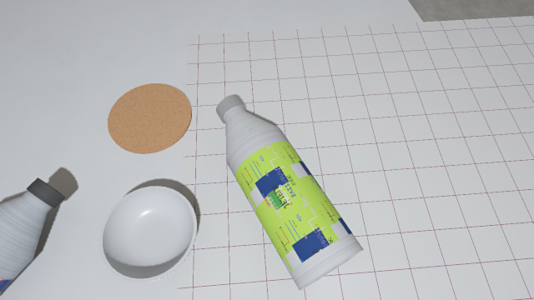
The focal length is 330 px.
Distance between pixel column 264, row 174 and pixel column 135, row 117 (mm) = 188
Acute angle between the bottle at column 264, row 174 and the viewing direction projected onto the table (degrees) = 30
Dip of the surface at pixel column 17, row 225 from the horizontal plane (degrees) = 50
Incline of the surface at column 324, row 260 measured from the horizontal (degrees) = 14
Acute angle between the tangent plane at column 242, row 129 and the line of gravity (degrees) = 60
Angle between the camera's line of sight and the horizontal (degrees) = 62
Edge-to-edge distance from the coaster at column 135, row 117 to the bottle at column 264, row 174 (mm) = 42
